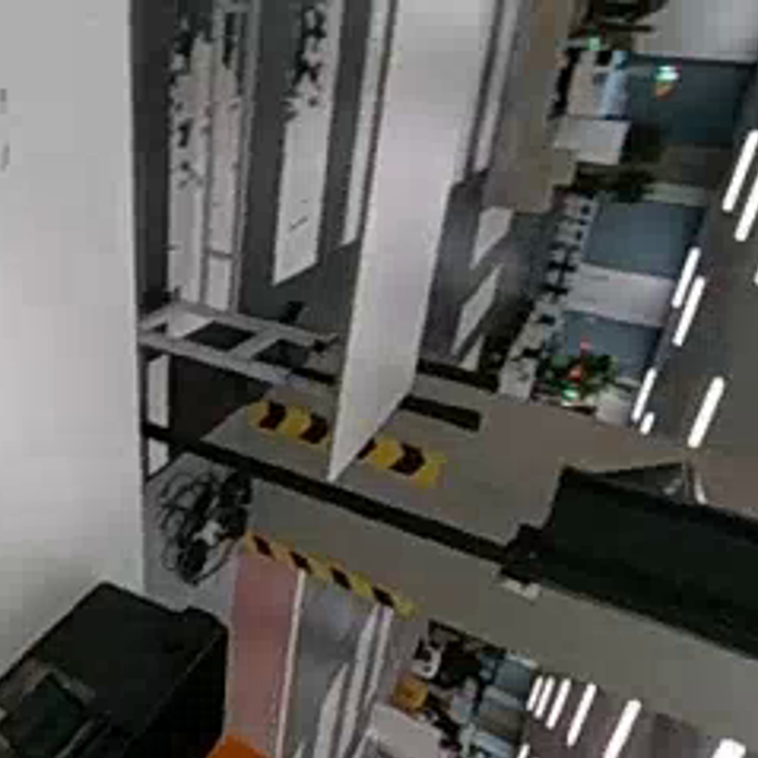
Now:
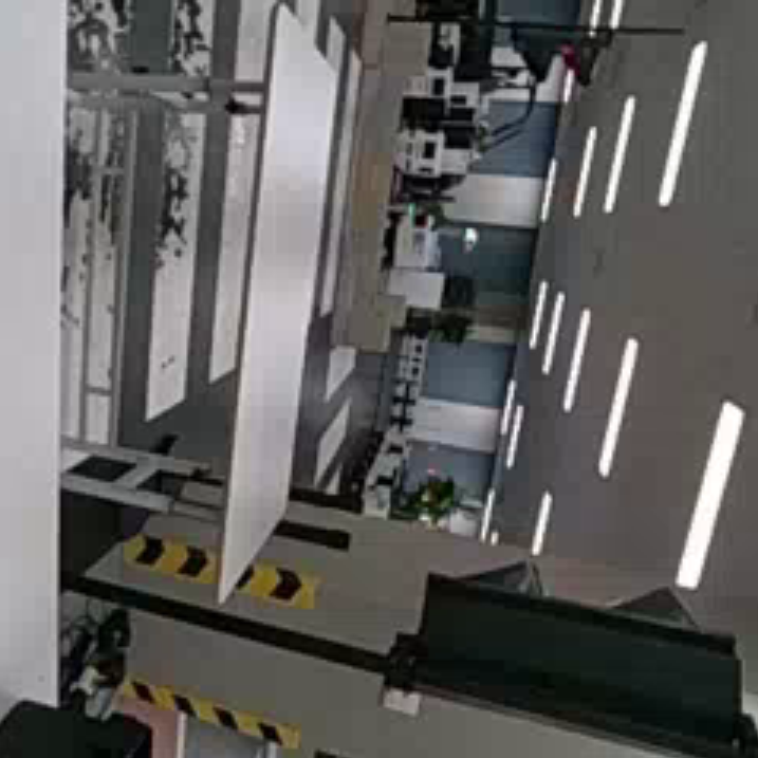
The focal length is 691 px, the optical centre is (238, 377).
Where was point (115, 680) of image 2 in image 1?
[237, 533]
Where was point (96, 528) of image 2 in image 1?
[218, 391]
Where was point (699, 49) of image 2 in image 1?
out of view
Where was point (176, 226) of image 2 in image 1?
[310, 71]
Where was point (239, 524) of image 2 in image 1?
[354, 406]
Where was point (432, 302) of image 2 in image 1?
[608, 157]
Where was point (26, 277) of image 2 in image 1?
[85, 139]
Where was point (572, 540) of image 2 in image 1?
[743, 434]
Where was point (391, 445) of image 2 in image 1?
[542, 315]
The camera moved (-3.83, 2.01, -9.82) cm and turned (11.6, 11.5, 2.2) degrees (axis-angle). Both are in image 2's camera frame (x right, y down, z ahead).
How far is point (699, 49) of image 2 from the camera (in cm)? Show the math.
Match in image 1: out of view, so can't triangulate
Estimated depth ≈ 526.1 cm
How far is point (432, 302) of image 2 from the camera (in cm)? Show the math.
Match in image 1: (608, 157)
Lens distortion: small
With the camera's turn undone = (608, 157) rotated by (-11.6, -11.5, -2.2) degrees = (429, 305)
Parallax in x = 429 − 432 = -3 px, too small to triangulate
Estimated depth ≈ 1036.8 cm
